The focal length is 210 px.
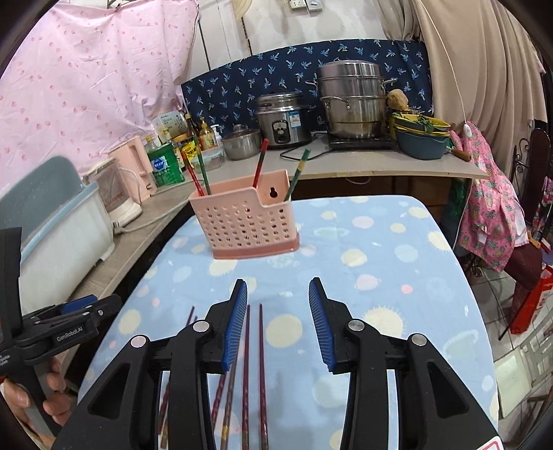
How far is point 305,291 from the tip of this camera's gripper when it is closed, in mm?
220

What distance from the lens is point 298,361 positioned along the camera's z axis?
0.798ft

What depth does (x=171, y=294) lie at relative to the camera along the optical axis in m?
0.387

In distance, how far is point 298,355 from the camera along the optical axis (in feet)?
0.823

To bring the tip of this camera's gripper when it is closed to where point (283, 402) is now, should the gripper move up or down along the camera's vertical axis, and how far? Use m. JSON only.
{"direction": "down", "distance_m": 0.169}

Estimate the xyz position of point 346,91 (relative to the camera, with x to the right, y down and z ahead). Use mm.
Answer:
(256, -522, 642)

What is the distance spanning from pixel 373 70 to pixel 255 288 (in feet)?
2.744

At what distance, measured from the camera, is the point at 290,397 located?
0.670ft

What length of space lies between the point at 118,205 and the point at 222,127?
0.879 meters

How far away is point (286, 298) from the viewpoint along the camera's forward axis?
33.3 cm

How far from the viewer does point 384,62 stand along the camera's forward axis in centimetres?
75.8

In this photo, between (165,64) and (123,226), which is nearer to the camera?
(123,226)

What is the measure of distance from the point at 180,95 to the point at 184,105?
0.243 ft

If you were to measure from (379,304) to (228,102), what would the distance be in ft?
4.190

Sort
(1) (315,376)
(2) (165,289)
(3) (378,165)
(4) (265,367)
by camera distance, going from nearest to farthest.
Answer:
1. (1) (315,376)
2. (4) (265,367)
3. (2) (165,289)
4. (3) (378,165)

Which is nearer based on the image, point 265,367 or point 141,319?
point 265,367

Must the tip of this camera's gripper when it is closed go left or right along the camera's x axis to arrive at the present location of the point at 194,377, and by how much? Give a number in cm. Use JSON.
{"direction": "left", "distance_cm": 2.7}

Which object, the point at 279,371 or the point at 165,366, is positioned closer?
the point at 165,366

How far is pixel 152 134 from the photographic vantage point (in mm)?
937

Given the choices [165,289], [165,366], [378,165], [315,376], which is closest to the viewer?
[165,366]

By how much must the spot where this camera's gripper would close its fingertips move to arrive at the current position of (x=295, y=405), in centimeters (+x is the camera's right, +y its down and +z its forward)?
(2.0, 16.9, 6.5)

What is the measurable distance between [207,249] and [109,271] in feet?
0.845

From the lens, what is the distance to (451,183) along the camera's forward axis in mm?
660

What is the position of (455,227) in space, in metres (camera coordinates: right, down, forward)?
(0.795, -0.024, 0.717)

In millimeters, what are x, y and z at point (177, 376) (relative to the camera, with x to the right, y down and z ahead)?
(-32, 45, 51)

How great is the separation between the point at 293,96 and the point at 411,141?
0.530m

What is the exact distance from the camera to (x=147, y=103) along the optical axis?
2.746 feet
